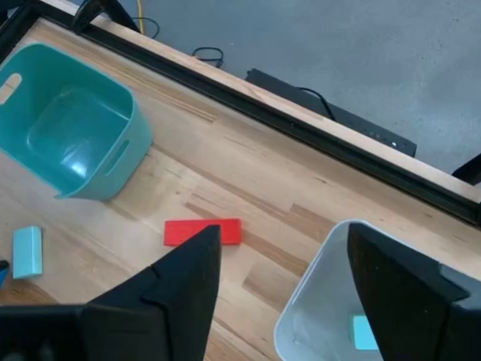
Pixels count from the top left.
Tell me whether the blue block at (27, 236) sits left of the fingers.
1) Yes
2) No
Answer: 1)
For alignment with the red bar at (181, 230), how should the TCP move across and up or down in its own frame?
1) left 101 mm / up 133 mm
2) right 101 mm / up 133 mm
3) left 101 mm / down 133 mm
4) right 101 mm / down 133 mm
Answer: 3)
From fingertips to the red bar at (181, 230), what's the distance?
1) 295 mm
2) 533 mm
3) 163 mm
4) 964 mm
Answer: 1)
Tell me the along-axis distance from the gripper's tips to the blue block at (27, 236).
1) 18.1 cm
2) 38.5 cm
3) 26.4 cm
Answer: 3)
